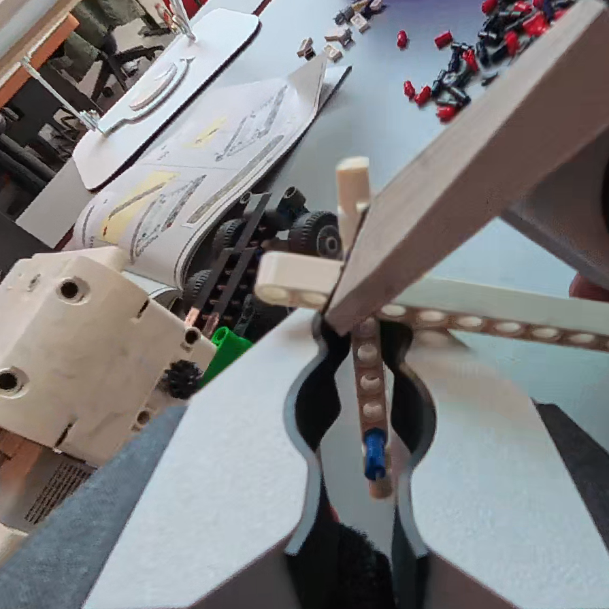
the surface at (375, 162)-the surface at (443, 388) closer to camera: surface at (443, 388)
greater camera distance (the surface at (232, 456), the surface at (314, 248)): surface at (314, 248)
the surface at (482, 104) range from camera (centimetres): 8.6
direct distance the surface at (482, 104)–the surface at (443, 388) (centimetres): 4.8
